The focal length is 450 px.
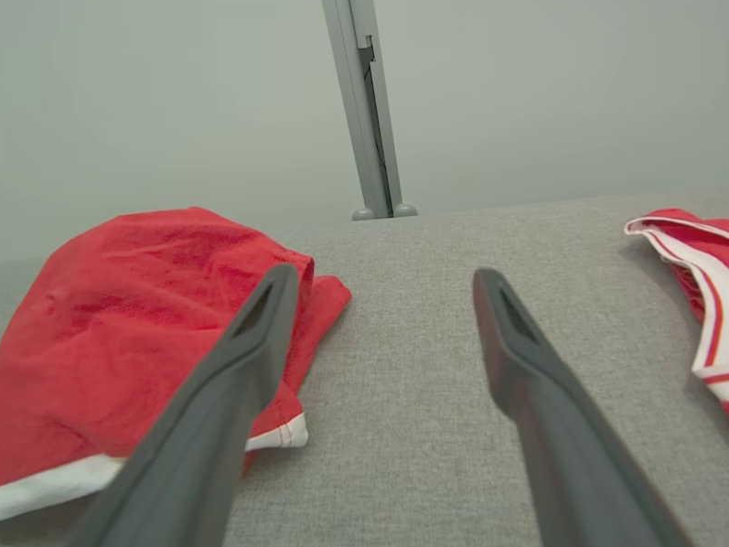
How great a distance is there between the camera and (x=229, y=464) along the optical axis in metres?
0.071

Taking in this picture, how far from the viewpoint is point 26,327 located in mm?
210

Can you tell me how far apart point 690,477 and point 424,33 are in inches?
22.86

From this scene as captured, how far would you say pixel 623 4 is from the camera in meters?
0.526

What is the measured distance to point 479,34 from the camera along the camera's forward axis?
0.576 metres

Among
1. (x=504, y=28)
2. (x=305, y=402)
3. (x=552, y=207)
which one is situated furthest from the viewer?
(x=504, y=28)

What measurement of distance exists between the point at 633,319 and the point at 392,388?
146 mm

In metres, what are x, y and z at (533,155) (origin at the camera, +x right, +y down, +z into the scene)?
(0.253, -0.177, 0.650)

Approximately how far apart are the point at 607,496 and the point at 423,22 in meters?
0.637

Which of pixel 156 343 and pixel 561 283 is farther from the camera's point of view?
pixel 561 283

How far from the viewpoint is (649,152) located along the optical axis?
61.7cm

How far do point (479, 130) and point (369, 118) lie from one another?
16.7cm

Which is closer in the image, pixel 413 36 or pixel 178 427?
pixel 178 427

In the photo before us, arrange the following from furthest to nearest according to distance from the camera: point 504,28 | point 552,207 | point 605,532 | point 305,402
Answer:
point 504,28 > point 552,207 > point 305,402 > point 605,532

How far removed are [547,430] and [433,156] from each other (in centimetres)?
64.7

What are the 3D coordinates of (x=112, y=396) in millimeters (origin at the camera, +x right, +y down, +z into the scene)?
(-102, 50, 190)

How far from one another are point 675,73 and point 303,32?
0.507m

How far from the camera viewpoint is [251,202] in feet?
2.558

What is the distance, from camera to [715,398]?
0.668ft

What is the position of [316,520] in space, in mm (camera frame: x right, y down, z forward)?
(-20, 104, 194)

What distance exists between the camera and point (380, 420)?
228mm

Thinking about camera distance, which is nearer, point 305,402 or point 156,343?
point 156,343

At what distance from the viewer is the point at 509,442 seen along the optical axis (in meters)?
0.205
